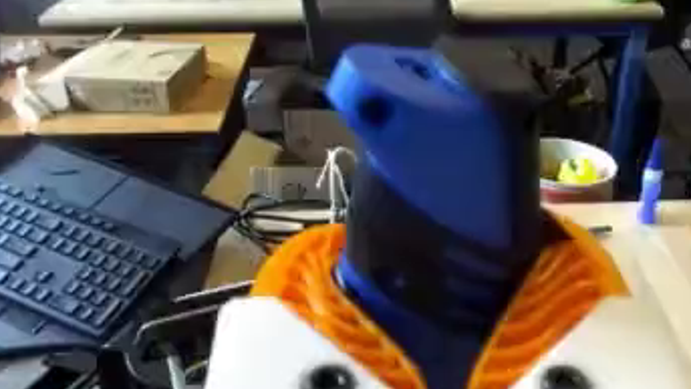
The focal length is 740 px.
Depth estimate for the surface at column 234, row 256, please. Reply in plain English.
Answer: Roughly 89.6 centimeters.
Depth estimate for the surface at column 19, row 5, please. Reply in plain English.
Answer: Roughly 261.0 centimeters.
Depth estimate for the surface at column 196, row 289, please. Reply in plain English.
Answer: Roughly 87.1 centimeters.
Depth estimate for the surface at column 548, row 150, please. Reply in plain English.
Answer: Roughly 112.9 centimeters.
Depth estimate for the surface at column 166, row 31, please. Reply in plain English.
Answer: Roughly 216.9 centimeters.
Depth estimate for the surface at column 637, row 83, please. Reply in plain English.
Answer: Roughly 231.1 centimeters.
